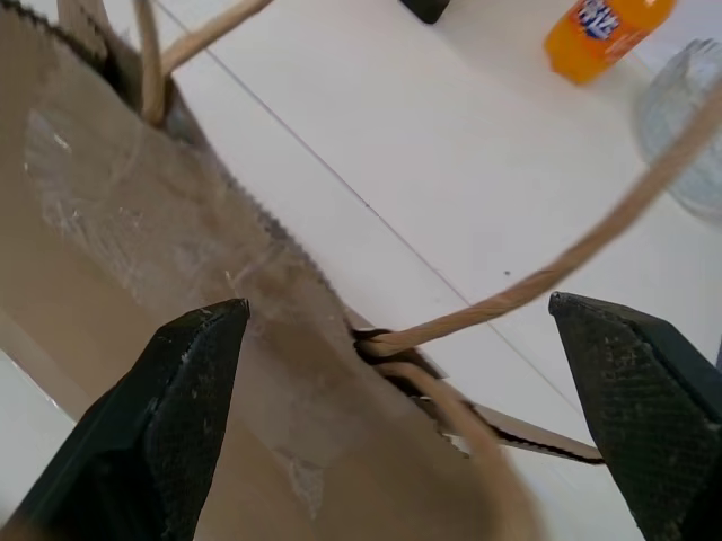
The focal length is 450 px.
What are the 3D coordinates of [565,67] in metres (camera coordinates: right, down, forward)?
(0.201, -0.194, 0.421)

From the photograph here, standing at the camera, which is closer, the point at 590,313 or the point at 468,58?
the point at 590,313

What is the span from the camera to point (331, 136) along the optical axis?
0.962 ft

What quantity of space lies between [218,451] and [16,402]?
0.457 feet

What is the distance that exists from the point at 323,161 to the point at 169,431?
24.0 centimetres

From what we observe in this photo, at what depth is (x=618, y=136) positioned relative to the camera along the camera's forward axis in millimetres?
447

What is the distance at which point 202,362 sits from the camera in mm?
77

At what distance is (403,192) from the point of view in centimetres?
30.5

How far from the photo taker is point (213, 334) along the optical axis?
8.4 centimetres

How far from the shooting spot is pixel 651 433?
6.9 centimetres

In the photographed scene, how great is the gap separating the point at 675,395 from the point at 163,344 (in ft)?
0.259

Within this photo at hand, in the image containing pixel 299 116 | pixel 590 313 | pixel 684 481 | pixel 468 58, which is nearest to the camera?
pixel 684 481

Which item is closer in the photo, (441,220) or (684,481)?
(684,481)

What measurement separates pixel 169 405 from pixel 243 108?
0.241m

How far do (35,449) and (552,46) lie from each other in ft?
1.619

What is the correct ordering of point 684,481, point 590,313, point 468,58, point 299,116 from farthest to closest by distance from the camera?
point 468,58 → point 299,116 → point 590,313 → point 684,481

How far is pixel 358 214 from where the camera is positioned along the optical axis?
282 mm

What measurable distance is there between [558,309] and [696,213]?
47.4 cm

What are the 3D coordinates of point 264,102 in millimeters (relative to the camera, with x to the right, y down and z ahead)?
(-57, -106, 280)

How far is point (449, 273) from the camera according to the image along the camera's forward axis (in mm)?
296

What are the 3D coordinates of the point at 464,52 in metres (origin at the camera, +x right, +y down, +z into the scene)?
(0.096, -0.193, 0.391)

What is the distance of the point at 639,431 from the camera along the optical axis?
72mm
